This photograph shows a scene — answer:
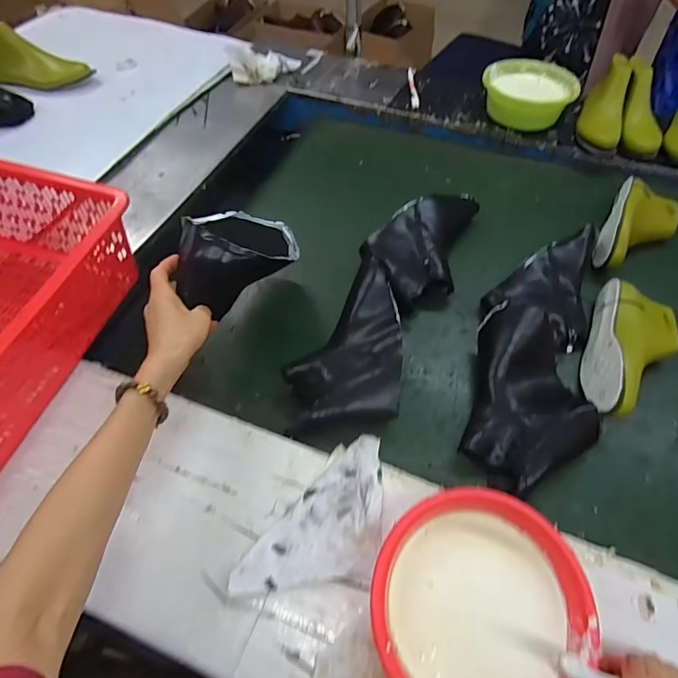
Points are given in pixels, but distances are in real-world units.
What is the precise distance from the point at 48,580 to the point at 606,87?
1131mm

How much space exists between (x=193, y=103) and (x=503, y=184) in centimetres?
70.5

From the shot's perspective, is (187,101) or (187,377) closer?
(187,377)

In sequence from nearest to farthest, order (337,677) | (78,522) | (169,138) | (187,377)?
(78,522)
(337,677)
(187,377)
(169,138)

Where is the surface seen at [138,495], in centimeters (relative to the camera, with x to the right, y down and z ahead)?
(-22.6, 17.8, 50.9)

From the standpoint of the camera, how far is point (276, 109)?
1000 mm

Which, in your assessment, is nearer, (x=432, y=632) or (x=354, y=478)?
(x=432, y=632)

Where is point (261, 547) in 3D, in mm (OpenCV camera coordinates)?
(-81, 222, 469)

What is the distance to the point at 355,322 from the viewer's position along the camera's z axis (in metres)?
0.61

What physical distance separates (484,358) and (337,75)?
84.5 cm

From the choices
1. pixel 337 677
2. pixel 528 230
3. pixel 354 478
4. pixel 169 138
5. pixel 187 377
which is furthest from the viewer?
pixel 169 138

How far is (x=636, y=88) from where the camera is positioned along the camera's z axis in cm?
81.4

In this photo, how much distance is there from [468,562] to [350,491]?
0.14 meters

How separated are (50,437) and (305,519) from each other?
344mm

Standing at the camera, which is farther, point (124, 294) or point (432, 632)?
point (124, 294)

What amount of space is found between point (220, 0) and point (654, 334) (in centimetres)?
257.0

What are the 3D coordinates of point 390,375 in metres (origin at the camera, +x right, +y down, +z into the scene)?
(0.069, 0.048, 0.561)

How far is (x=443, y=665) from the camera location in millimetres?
375

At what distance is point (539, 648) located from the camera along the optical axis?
14.77 inches

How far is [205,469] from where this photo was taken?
52.6cm

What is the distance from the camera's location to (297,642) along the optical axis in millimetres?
429

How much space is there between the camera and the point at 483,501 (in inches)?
16.36

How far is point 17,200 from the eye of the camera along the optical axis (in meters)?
0.65
